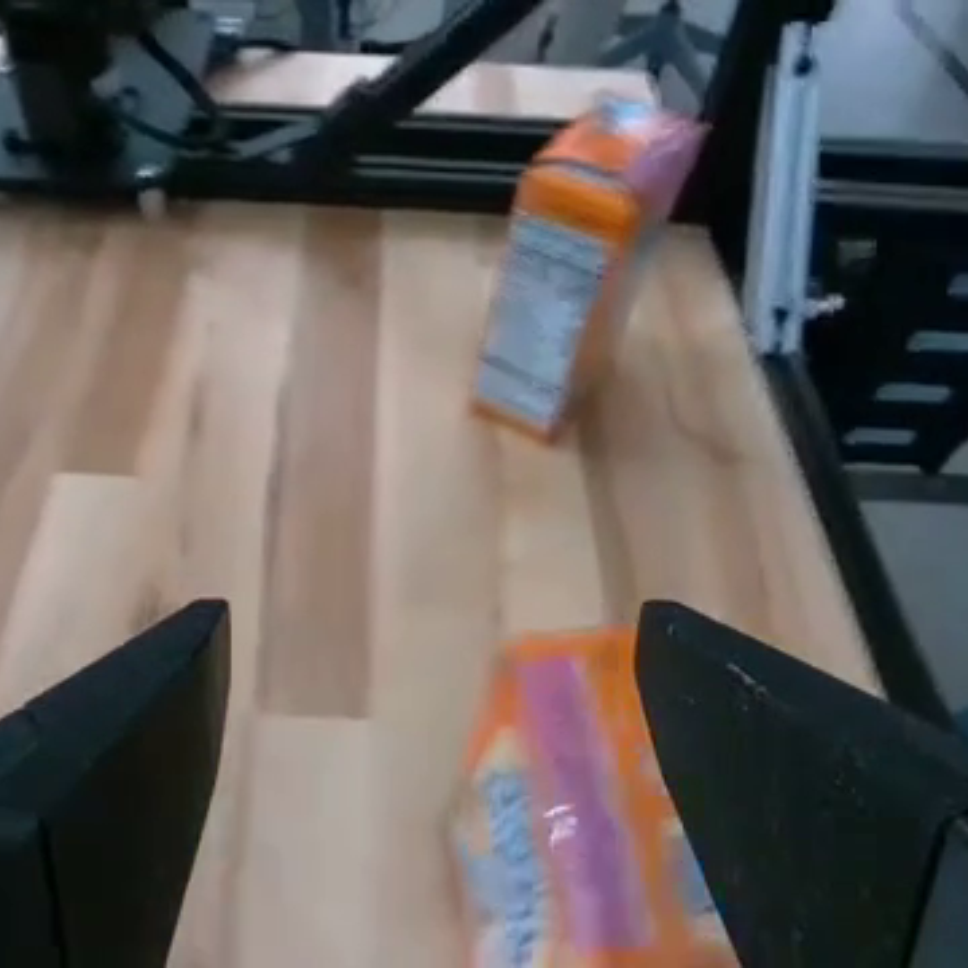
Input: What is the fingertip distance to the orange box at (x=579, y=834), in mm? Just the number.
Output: 75
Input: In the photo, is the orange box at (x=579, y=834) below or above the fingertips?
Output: below
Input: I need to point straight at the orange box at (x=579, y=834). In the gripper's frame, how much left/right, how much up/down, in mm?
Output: 29 right, 60 down
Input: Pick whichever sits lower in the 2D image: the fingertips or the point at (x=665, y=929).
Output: the point at (x=665, y=929)
